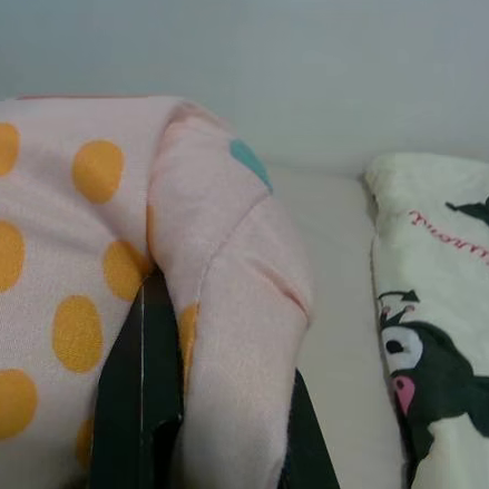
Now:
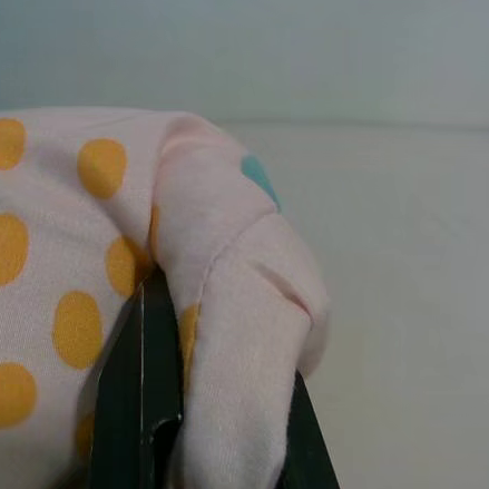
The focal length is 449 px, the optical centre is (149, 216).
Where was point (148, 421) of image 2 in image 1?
on the gripper
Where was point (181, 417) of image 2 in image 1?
on the gripper
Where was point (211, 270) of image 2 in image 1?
moved
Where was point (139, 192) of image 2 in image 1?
moved
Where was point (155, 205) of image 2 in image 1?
moved
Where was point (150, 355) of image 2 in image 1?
on the gripper
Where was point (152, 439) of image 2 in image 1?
on the gripper
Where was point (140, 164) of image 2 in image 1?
moved
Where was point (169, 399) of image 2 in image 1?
on the gripper
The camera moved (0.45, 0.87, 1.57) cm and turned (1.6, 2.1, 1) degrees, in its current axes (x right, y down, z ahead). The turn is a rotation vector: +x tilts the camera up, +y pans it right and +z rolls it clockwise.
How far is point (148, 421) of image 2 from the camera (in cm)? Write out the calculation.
Same point in image 1: it moves with the camera, so can't triangulate
Depth ~ 6.2 cm
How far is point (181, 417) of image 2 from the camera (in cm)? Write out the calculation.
Same point in image 1: it moves with the camera, so can't triangulate
Depth ~ 6.3 cm
